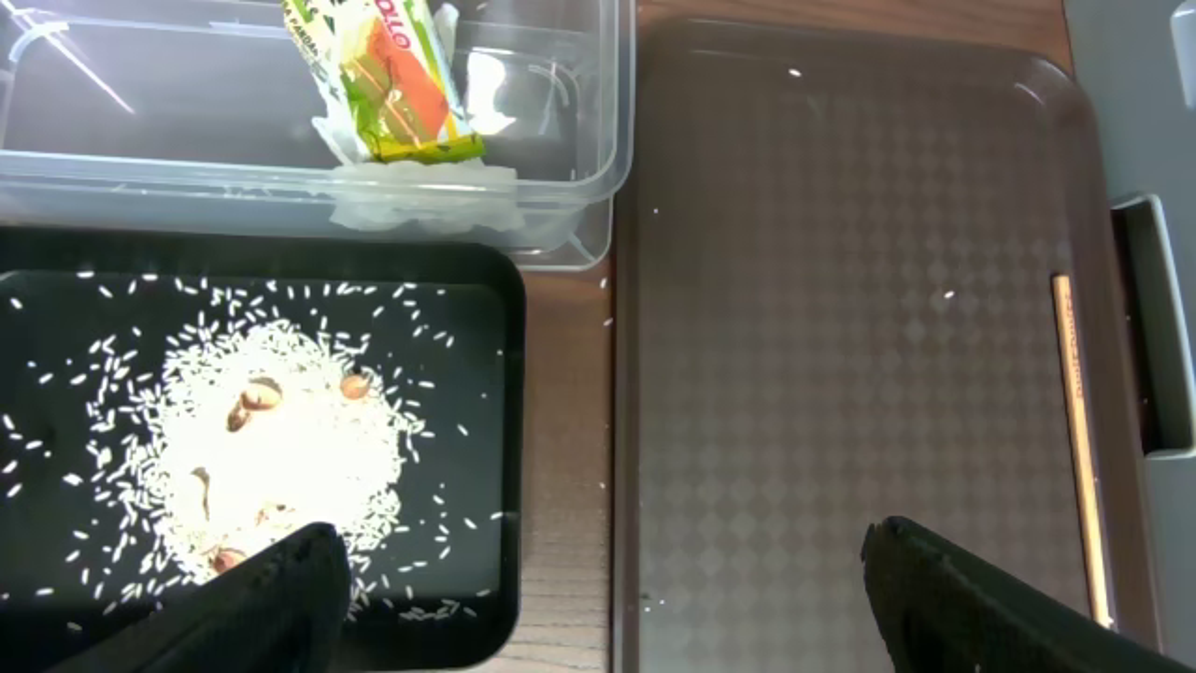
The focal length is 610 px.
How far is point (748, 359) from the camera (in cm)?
33.2
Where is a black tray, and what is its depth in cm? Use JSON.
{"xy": [64, 316], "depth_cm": 29.2}
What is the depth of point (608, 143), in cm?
23.9
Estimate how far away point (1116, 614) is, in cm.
33.0
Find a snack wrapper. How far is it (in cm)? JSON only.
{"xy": [367, 40], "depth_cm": 25.1}
